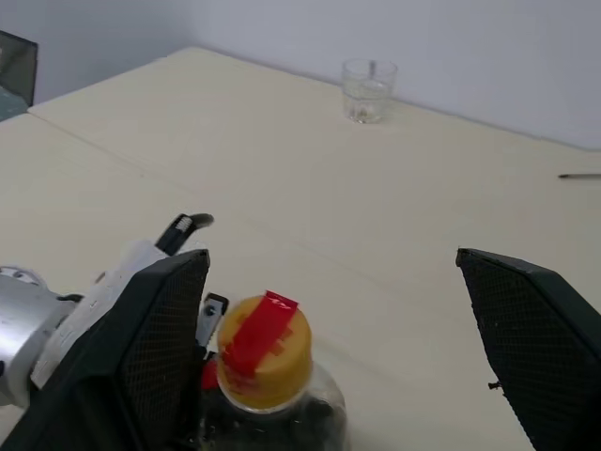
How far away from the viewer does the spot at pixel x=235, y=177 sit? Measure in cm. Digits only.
47.9

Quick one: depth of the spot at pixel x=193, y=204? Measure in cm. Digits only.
43.8

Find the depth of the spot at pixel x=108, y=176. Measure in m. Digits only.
0.477

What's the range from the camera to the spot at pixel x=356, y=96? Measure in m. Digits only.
0.566

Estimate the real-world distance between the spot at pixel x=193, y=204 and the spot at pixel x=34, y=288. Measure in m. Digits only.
0.261

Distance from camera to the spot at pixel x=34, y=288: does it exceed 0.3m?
No

